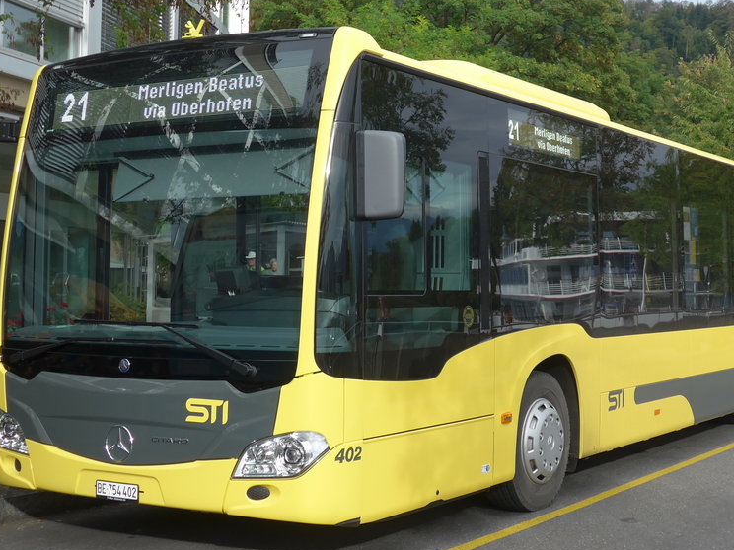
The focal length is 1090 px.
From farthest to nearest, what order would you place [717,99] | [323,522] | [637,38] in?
1. [637,38]
2. [717,99]
3. [323,522]

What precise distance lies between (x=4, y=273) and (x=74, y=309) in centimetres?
66

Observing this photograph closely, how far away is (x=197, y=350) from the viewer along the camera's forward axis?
6004mm

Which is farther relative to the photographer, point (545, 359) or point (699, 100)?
point (699, 100)

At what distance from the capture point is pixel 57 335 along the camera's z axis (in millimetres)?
6506

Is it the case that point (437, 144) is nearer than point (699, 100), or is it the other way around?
point (437, 144)

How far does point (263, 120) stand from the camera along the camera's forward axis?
613 cm

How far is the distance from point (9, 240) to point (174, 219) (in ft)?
4.19

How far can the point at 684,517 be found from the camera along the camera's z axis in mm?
7590

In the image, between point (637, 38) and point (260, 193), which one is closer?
point (260, 193)

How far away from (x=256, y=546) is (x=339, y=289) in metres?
1.95

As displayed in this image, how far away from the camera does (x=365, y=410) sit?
6019 millimetres

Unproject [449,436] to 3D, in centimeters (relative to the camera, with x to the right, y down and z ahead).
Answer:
(51, 99, 670)

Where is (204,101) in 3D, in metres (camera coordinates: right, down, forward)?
(-0.93, -1.00, 6.30)

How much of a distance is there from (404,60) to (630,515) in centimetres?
359

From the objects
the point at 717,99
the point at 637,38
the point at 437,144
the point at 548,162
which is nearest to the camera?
the point at 437,144

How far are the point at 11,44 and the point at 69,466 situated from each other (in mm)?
12460

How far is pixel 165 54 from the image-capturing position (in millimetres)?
6557

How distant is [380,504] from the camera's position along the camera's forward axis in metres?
6.10

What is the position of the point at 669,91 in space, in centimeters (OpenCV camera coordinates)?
(1293, -786, 4550)

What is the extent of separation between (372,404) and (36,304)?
2159 millimetres

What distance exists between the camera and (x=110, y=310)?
637 centimetres

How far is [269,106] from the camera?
6.13 m
